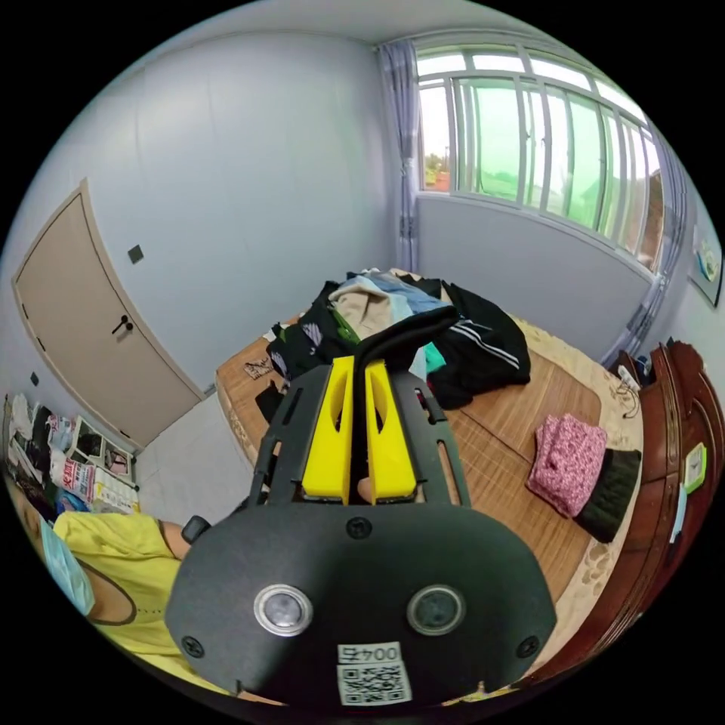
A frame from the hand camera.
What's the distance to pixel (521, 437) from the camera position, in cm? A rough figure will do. roughly 69 cm
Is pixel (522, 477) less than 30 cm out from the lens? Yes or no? no
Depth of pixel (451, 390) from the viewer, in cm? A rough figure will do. roughly 84 cm
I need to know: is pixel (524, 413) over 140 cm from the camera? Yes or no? no
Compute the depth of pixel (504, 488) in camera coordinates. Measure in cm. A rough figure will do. roughly 58 cm
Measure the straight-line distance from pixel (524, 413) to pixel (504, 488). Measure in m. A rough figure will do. roughly 0.36 m
